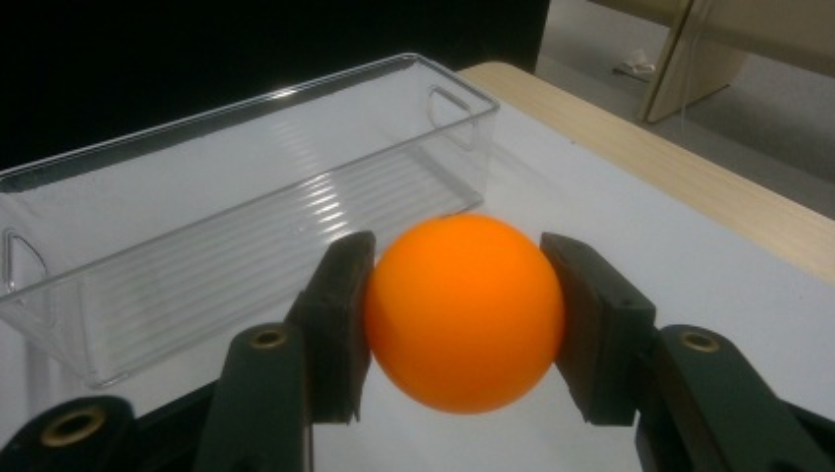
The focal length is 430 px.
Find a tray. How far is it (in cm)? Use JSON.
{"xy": [227, 215], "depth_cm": 19.1}
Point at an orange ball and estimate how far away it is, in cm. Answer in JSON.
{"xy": [465, 315], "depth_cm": 6.7}
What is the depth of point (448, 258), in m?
0.071
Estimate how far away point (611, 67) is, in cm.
197.9
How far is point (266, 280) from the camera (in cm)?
23.7
